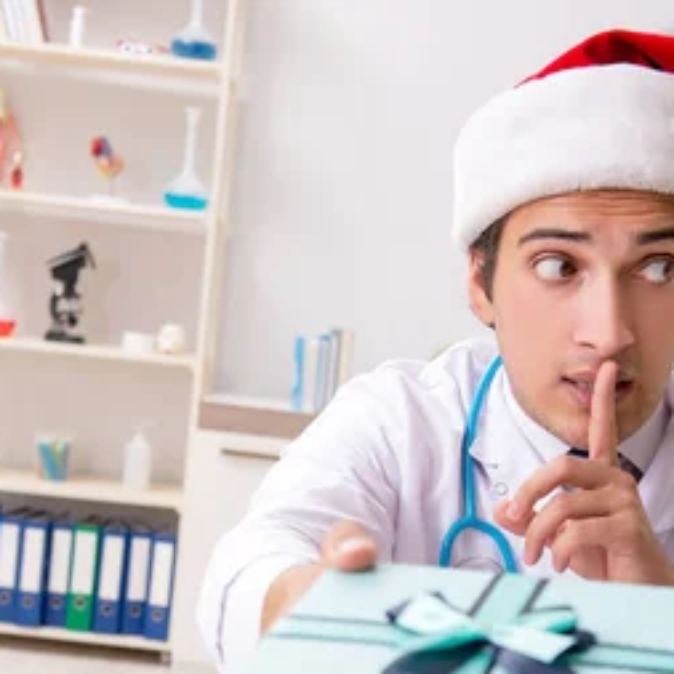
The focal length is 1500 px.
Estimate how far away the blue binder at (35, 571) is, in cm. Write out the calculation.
Opposite edges: (37, 516), (28, 626)
True size ≈ 31.8 cm
Size in the image = √((37 - 28)² + (626 - 516)²) = 110 px
Depth = focal length · true size / size in the image = 1500 · 31.8 / 110 = 433.6 cm
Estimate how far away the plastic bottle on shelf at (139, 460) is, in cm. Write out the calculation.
Opposite edges: (140, 429), (136, 490)
True size ≈ 17.9 cm
Size in the image = √((140 - 136)² + (490 - 429)²) = 61 px
Depth = focal length · true size / size in the image = 1500 · 17.9 / 61 = 440.2 cm
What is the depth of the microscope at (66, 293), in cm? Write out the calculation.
Opposite edges: (79, 242), (76, 344)
True size ≈ 29.5 cm
Size in the image = √((79 - 76)² + (344 - 242)²) = 102 px
Depth = focal length · true size / size in the image = 1500 · 29.5 / 102 = 433.8 cm
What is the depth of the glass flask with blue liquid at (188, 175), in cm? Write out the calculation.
Opposite edges: (189, 105), (189, 212)
True size ≈ 29.9 cm
Size in the image = 212 - 105 = 107 px
Depth = focal length · true size / size in the image = 1500 · 29.9 / 107 = 419.2 cm
